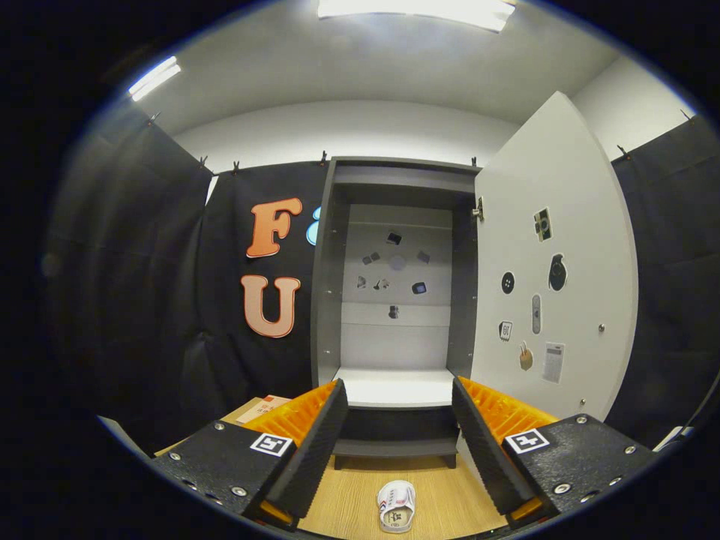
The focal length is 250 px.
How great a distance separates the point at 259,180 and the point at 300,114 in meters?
0.815

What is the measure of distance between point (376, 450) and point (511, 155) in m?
0.812

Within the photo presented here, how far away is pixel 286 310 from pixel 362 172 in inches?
28.48

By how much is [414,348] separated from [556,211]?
0.646m

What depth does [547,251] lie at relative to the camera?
10.08 inches

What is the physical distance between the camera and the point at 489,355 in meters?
0.387

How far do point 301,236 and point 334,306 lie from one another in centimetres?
54.0

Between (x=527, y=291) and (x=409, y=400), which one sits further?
(x=409, y=400)

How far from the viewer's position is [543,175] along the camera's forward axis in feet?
0.838

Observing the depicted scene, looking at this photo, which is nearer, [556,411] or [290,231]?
[556,411]

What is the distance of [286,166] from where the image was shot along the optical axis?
1203mm

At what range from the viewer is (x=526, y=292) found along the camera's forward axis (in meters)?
0.301

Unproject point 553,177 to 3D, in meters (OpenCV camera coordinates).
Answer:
(0.252, -0.151, 0.232)

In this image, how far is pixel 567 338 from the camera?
0.195m

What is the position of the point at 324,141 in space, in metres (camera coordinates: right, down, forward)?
(-0.263, -0.940, 1.371)

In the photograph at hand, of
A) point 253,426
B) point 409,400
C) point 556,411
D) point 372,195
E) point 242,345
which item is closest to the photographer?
point 253,426

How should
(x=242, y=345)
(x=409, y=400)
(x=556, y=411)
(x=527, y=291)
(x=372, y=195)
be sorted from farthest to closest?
(x=242, y=345) > (x=372, y=195) > (x=409, y=400) > (x=527, y=291) > (x=556, y=411)

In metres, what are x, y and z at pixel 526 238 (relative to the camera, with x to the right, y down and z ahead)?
(0.251, -0.060, 0.310)

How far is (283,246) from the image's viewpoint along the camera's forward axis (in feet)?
3.555

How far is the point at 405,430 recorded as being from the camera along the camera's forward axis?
552 millimetres

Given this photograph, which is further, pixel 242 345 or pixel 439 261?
pixel 242 345

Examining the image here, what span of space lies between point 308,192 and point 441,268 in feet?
2.508

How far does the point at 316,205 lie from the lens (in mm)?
1110
